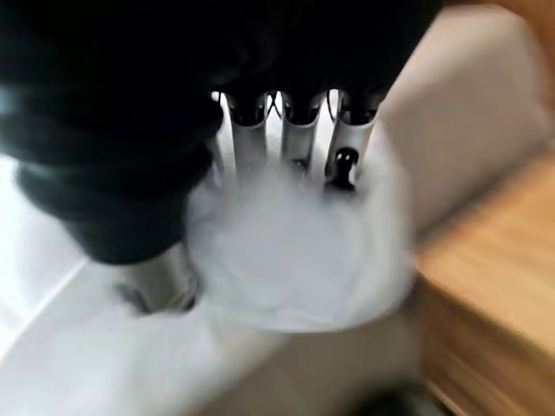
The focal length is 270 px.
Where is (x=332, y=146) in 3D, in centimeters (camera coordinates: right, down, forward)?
(3.2, -3.5, 12.8)

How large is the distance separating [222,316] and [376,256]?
9.7 cm

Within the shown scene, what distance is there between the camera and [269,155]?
137 millimetres

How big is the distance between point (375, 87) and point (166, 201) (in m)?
0.076

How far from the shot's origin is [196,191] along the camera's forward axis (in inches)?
4.88

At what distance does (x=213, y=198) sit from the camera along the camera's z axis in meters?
0.126

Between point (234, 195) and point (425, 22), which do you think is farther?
point (234, 195)

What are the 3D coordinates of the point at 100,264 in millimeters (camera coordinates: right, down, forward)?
(-59, 16, 99)

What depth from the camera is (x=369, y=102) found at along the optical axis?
0.105 meters

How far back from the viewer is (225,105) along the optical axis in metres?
0.142

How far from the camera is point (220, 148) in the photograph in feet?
0.426

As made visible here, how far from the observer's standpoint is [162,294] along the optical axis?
0.114 meters

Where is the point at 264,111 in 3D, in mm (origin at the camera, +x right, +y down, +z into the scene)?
(0, -46, 115)

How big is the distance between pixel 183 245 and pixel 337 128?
0.085 metres

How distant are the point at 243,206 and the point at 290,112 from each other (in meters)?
0.051

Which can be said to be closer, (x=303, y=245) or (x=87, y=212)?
(x=87, y=212)

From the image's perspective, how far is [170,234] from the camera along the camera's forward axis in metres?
0.098

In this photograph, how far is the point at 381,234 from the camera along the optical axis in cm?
15.5

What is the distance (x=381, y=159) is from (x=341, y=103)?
0.059 m

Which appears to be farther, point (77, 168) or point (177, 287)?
point (177, 287)

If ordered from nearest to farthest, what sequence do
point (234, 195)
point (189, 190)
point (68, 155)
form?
1. point (68, 155)
2. point (189, 190)
3. point (234, 195)

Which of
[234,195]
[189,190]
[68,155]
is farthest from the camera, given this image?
[234,195]

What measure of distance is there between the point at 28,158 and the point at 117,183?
0.063 feet
